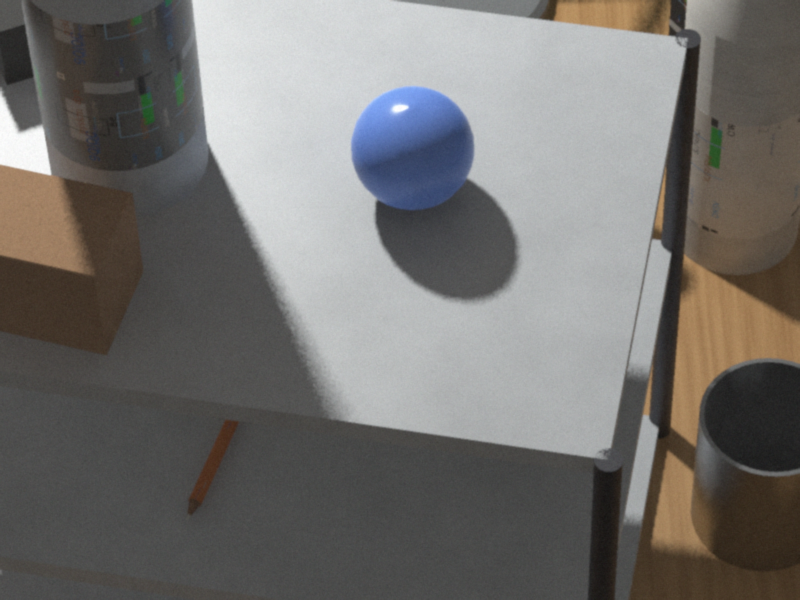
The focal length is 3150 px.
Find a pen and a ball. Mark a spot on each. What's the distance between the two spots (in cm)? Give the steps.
Pen: at (211, 466), depth: about 182.9 cm
Ball: at (412, 148), depth: about 166.5 cm
Offset across the image: about 21.1 cm
Depth offset = 182.9 - 166.5 = 16.4 cm
Total distance = sqrt(offset across the image^2 + depth offset^2) = sqrt(21.1^2 + 16.4^2) = 26.7 cm
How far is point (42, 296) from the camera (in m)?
1.63
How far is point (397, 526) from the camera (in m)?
1.81
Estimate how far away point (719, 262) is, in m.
2.16
